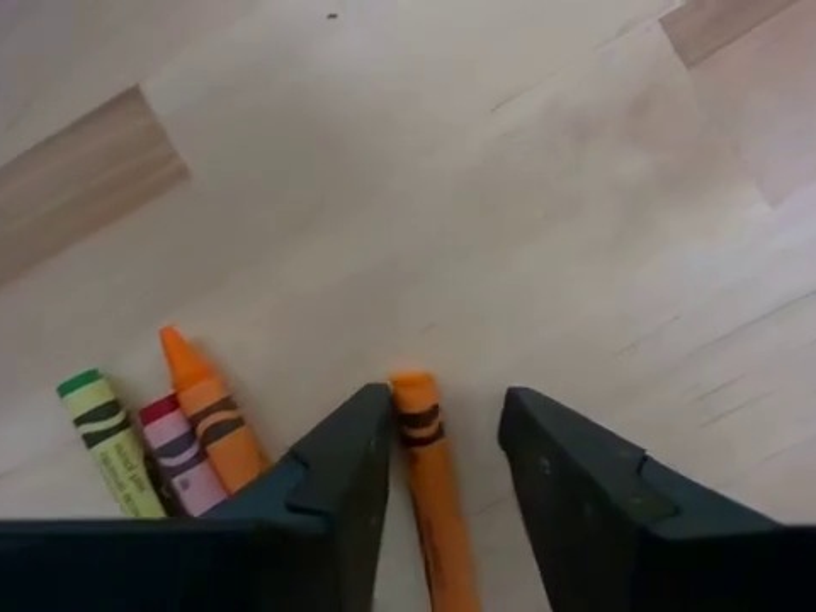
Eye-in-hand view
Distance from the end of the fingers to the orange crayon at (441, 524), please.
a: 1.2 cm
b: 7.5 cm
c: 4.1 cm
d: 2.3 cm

d

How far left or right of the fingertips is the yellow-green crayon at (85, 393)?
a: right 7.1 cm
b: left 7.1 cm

b

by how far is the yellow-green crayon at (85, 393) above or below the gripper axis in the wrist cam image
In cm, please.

up 0.4 cm

